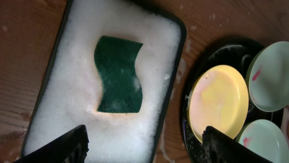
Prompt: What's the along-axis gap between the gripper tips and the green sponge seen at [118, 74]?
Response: 0.134 m

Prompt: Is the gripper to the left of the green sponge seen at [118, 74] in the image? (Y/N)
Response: N

